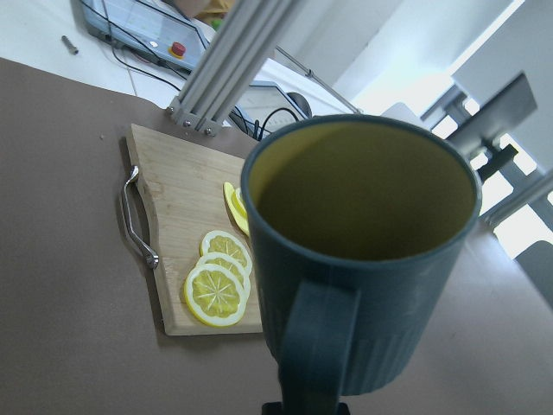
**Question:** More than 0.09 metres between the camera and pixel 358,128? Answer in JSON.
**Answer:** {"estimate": true}

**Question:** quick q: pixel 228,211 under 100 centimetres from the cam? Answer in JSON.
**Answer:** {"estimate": true}

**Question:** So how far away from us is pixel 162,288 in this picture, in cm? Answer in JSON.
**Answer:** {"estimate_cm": 33.0}

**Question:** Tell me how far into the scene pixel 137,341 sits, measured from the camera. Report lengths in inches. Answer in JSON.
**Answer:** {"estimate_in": 11.7}

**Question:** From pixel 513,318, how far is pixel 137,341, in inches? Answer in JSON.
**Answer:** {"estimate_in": 35.7}

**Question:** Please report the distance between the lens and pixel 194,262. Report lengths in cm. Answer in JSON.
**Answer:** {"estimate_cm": 36.2}

